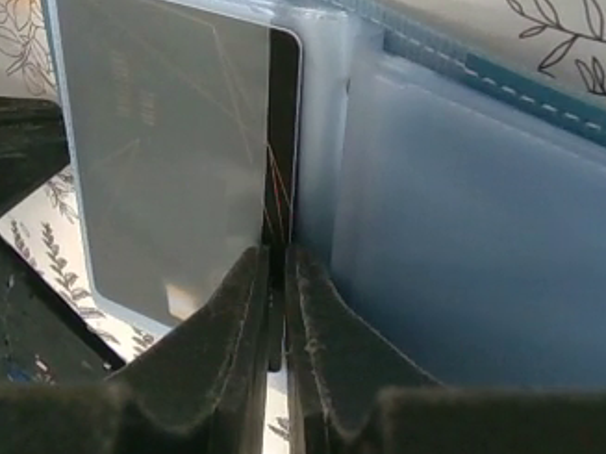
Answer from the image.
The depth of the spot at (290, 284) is 125 mm.
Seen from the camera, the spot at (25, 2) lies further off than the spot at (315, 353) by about 81 mm.
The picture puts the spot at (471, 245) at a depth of 115 mm.
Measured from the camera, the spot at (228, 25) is 124 mm away.
